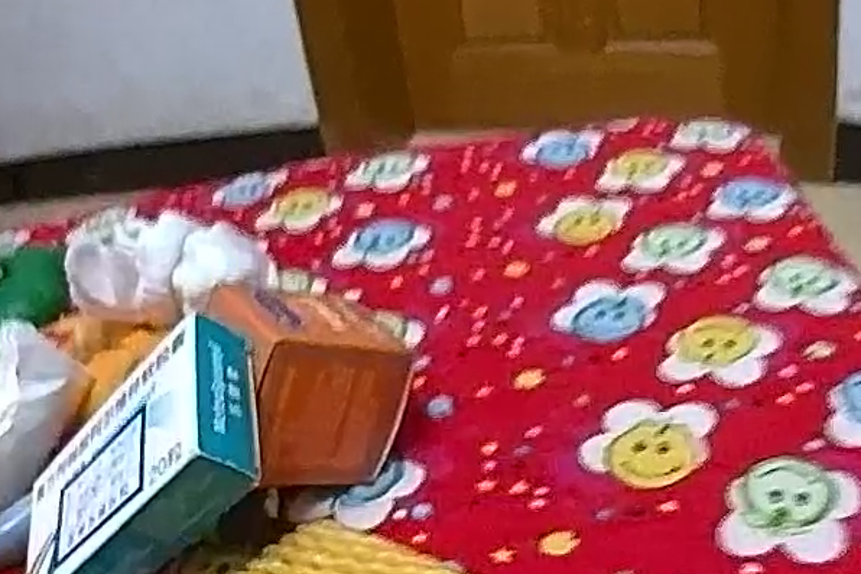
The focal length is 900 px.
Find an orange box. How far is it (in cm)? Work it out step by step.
Location: (330, 372)
Endpoints: (308, 295), (308, 485)
Size in the image = 485 - 295 = 190 px
Physical size ≈ 5.4 cm
Depth = focal length · physical size / size in the image = 900 · 5.4 / 190 = 25.6 cm
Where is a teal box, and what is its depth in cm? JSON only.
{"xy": [169, 450], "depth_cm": 19.3}
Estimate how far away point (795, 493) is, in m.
0.236
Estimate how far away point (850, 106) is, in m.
1.451
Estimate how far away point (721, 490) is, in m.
0.241
